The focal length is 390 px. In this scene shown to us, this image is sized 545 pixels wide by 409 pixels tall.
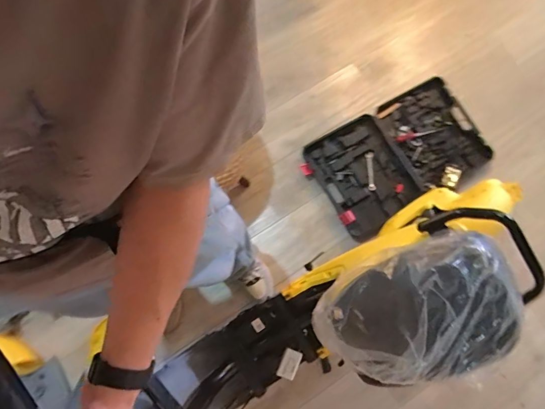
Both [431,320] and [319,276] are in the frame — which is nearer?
[431,320]

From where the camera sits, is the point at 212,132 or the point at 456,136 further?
the point at 456,136

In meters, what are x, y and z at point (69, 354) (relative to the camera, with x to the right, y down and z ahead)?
(-0.666, 0.506, 1.426)

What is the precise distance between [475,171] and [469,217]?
0.74m

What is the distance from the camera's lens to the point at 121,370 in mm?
439

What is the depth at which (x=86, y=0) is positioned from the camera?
0.734 feet

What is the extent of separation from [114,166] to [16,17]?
0.13 metres

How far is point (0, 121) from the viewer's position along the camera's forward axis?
0.28 metres

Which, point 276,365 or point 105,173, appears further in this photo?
point 276,365

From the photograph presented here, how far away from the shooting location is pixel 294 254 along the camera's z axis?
4.784 feet

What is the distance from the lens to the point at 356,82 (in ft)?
5.13

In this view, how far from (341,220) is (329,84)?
600mm

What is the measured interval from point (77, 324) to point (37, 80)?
1407mm

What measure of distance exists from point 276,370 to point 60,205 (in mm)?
958

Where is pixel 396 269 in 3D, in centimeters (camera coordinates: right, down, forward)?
(22.7, 11.7, 67.8)

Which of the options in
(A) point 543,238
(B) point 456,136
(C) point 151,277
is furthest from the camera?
(A) point 543,238

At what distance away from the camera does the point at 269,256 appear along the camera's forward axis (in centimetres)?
146.3

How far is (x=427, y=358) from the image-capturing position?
0.65 m

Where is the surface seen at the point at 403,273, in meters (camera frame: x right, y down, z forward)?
(0.235, 0.123, 0.663)

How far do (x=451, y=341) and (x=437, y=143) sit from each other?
102.2 centimetres

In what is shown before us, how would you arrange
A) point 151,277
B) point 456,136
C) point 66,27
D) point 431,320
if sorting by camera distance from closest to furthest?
point 66,27 < point 151,277 < point 431,320 < point 456,136

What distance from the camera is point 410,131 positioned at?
1.45 metres

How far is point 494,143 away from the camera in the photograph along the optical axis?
1.83 metres
